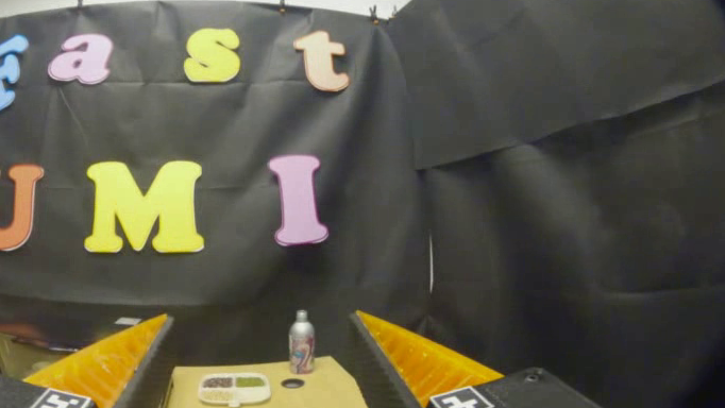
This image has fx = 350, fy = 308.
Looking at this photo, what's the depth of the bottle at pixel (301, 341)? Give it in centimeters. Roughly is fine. Around 78 cm
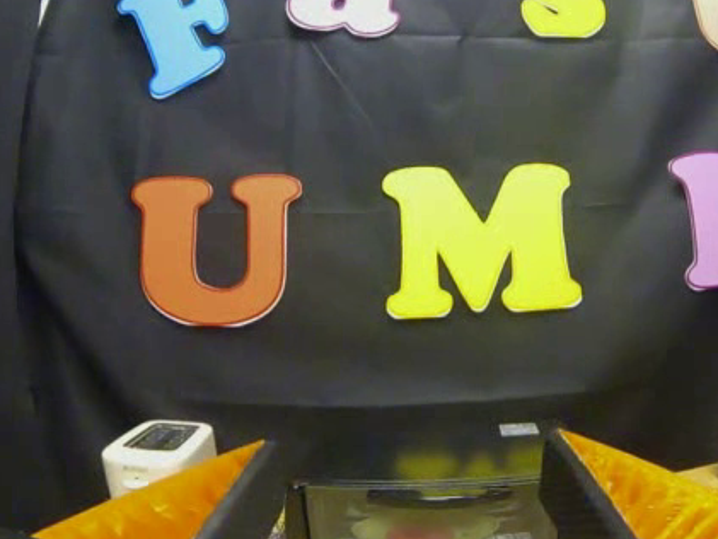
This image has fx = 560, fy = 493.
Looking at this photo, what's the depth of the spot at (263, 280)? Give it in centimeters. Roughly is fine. Around 91 cm
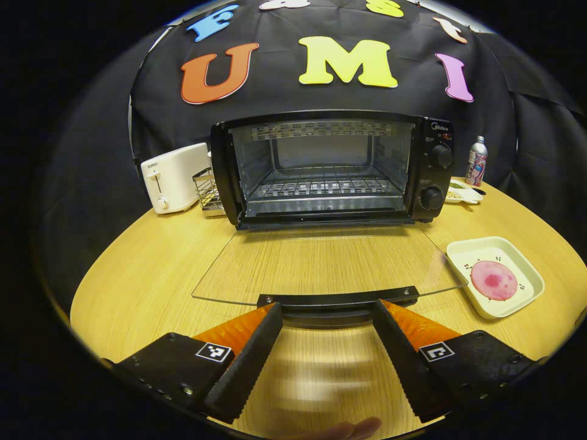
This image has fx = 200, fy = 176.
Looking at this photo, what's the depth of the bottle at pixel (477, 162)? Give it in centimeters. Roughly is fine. Around 32 cm
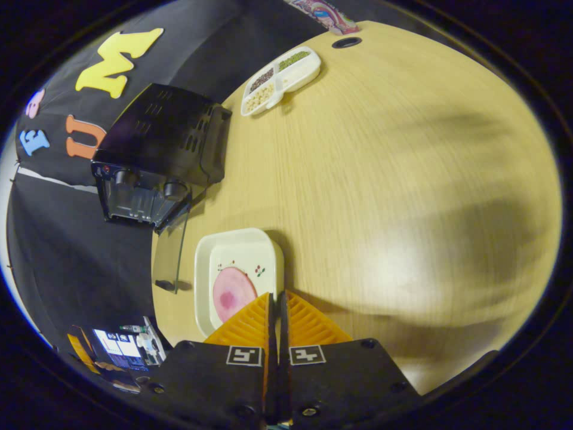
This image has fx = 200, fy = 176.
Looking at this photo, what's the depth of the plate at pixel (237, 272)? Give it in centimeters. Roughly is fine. Around 18 cm
